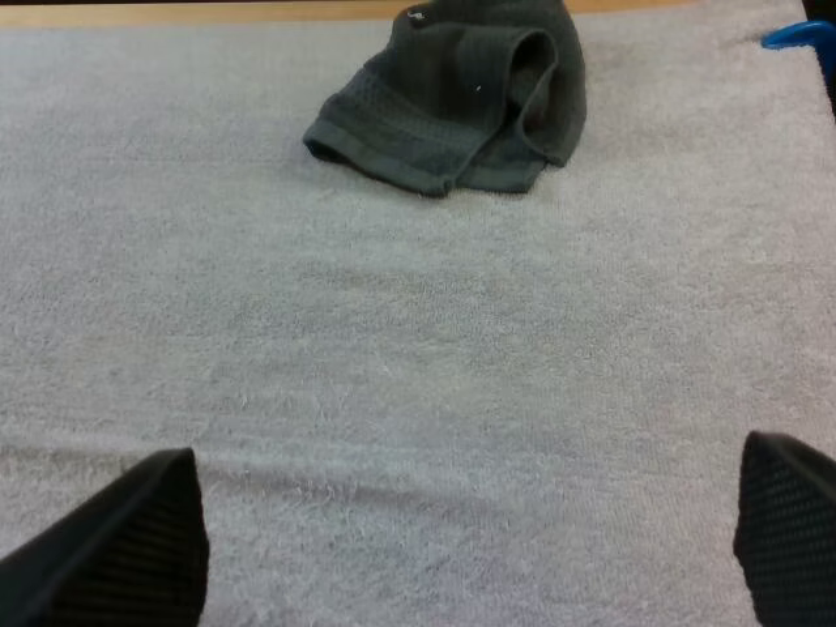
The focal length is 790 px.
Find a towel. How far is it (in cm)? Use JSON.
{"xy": [472, 101], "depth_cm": 54.9}
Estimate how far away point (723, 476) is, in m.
0.361
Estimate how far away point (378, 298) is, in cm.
45.8
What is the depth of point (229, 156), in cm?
56.6
